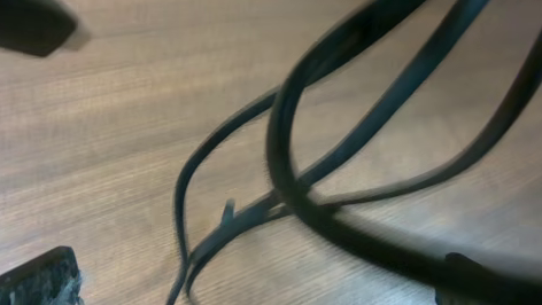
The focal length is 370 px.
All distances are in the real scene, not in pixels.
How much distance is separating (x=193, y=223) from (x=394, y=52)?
0.315 meters

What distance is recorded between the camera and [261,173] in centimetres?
30.8

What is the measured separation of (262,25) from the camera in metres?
0.414

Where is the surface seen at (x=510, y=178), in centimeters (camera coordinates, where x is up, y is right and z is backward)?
(-2.5, 23.6, -37.1)

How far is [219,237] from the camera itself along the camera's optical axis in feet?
0.888

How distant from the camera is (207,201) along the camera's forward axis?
0.932 feet

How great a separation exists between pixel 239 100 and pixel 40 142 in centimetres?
16.6

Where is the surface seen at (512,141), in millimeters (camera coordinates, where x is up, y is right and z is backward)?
(12, 258, -401)

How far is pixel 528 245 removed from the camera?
330 mm

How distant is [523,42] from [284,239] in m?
0.476

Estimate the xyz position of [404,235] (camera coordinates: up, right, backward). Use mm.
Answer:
(-67, 108, -307)

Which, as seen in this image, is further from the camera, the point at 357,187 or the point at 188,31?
the point at 188,31

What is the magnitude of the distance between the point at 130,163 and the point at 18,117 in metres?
0.096

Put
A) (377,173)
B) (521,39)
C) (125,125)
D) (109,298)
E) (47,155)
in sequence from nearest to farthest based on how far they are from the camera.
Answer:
(109,298) → (47,155) → (125,125) → (377,173) → (521,39)

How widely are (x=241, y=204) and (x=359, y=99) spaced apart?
17.6 centimetres

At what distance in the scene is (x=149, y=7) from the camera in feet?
1.275

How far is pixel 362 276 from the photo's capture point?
27.9cm

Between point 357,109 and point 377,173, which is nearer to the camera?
point 377,173

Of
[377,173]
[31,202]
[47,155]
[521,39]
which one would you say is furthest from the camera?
[521,39]

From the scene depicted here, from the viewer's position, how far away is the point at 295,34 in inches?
16.47

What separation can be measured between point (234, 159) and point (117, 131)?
98mm

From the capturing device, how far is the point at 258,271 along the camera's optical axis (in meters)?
0.264
